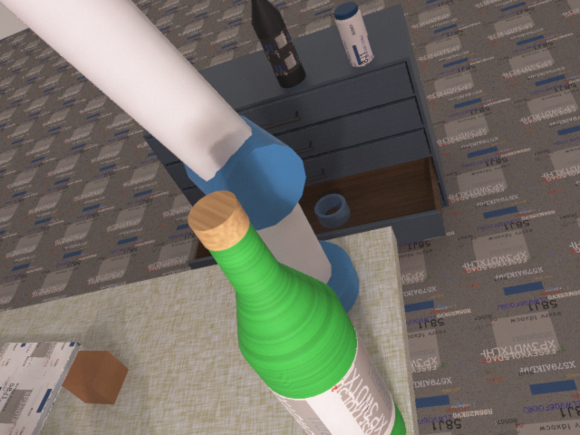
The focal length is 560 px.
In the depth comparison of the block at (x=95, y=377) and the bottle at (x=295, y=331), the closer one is the bottle.
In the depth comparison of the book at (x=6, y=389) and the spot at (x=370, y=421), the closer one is the spot at (x=370, y=421).
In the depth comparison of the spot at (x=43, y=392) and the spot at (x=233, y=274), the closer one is the spot at (x=233, y=274).
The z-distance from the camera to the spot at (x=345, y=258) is 60.7 cm.
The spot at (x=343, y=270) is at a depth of 59.8 cm.
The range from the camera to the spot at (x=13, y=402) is 68.1 cm.
